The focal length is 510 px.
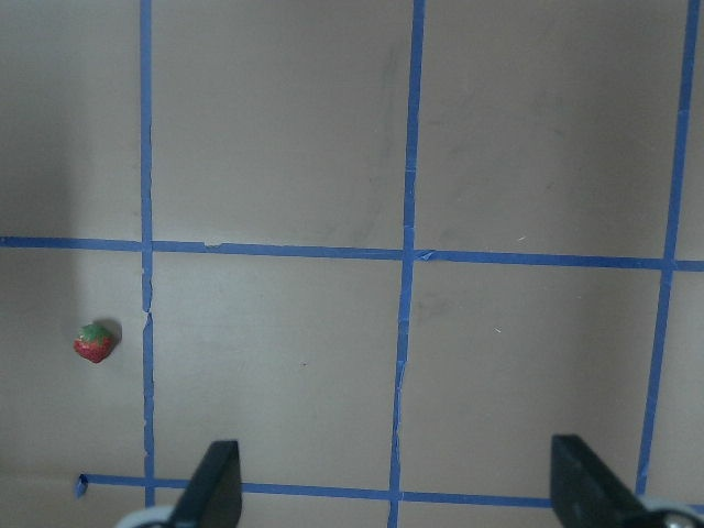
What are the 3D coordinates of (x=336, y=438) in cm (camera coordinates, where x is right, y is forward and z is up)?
(-1.7, 49.1, -16.6)

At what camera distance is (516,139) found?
45.6 cm

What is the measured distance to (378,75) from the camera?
0.454 meters

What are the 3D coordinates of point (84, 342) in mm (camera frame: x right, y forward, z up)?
(-243, 459, -69)

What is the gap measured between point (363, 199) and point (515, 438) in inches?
10.55

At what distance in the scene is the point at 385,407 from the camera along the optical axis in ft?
1.594

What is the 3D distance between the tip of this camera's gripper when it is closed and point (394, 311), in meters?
0.317

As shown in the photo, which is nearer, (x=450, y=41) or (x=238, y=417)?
(x=450, y=41)

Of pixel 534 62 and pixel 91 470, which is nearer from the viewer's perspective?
pixel 534 62

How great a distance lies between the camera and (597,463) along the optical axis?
126 millimetres

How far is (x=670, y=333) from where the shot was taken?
0.470 metres

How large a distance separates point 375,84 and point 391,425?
316 millimetres

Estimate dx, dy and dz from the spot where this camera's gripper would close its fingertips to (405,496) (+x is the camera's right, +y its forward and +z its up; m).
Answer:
(0.038, 0.335, -0.166)

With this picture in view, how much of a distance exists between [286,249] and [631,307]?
32.2 centimetres

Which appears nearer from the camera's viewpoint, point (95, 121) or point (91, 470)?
point (95, 121)

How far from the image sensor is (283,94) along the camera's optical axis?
45.8cm

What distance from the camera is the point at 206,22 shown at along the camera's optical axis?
1.490 feet

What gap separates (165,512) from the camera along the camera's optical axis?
50.3 centimetres

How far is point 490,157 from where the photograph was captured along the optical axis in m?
0.458

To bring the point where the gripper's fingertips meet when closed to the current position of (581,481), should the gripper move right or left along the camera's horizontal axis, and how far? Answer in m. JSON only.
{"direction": "right", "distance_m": 0.044}

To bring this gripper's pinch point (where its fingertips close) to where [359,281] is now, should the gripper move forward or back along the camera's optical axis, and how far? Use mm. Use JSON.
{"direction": "forward", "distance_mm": 313}

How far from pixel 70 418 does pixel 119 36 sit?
362 mm

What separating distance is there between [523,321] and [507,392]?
69 mm

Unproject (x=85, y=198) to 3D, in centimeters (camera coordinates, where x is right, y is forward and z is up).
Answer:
(-24.9, 47.4, 6.3)
